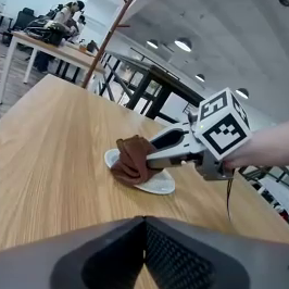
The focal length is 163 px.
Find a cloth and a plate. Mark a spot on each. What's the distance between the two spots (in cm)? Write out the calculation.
Cloth: at (130, 160), depth ≈ 27.6 cm
Plate: at (164, 183), depth ≈ 36.7 cm
Offset in the image plane ≈ 9.9 cm
Depth offset = 36.7 − 27.6 = 9.1 cm
Straight-line distance = √(offset in the image plane² + depth offset²) = √(9.9² + 9.1²) = 13.4 cm
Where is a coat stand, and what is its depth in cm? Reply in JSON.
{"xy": [127, 4], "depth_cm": 94.5}
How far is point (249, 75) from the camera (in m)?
5.13
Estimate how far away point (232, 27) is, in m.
3.62
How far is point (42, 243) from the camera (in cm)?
6.5
